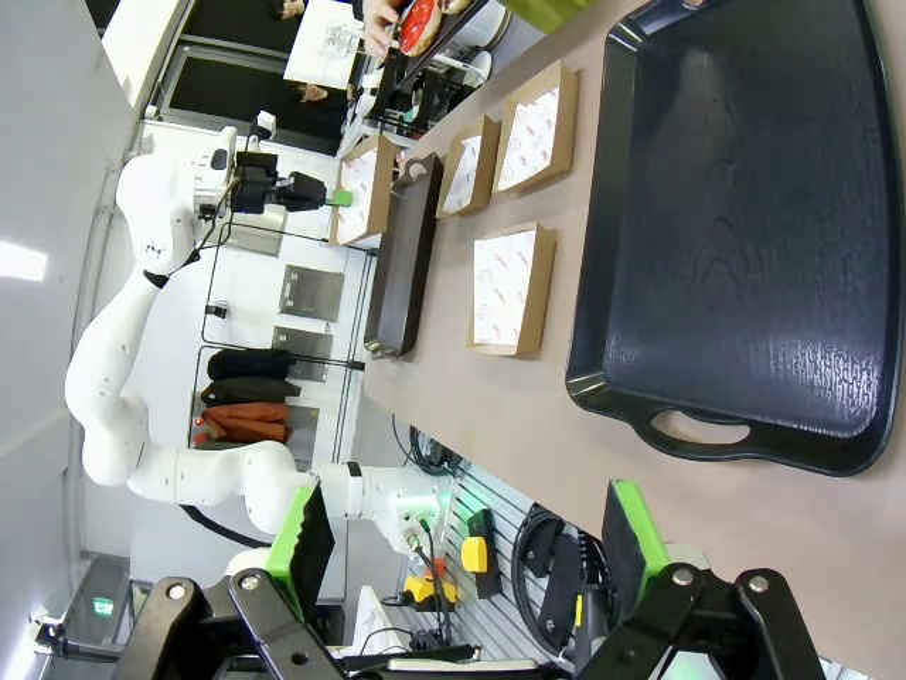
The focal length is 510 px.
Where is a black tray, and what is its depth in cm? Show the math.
Location: (406, 284)
Opposite edges: (386, 356), (420, 159)
Apparent size = sqrt((420 - 386)**2 + (356 - 159)**2) = 200 px
Physical size ~ 40.0 cm
Distance from the camera = focal length * physical size / apparent size = 510 * 40.0 / 200 = 102.0 cm
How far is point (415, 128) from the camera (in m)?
2.917
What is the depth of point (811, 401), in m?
0.253
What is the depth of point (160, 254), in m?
0.643
